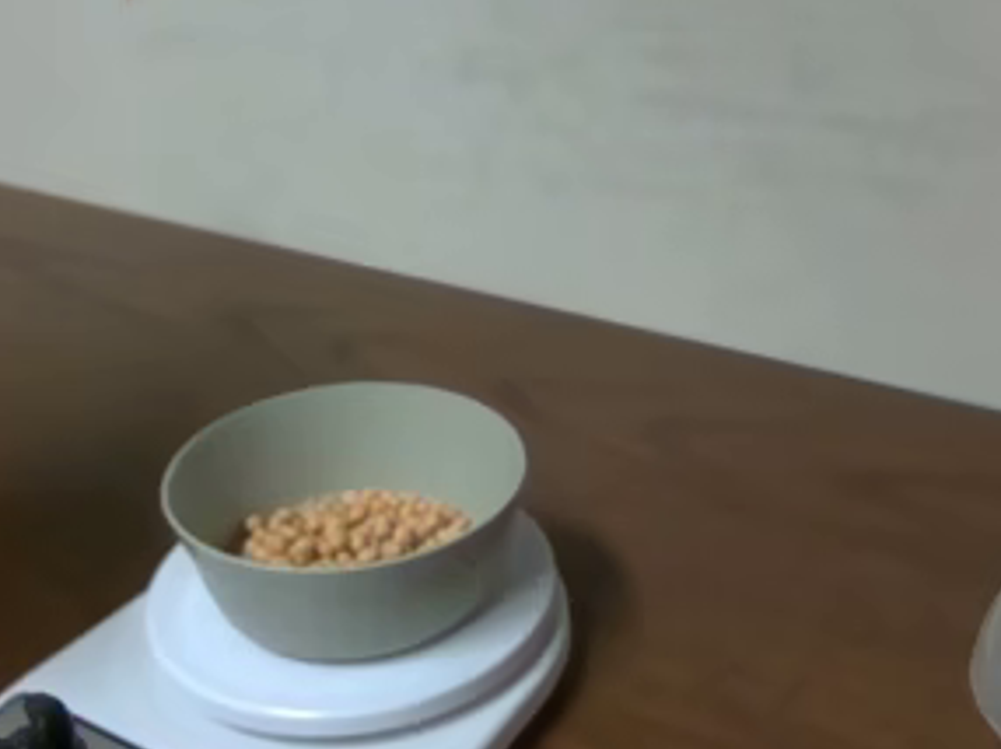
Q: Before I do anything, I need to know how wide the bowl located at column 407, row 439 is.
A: I'd put it at 0.111 meters.
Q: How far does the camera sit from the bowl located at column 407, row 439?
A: It's roughly 0.436 meters from the lens.
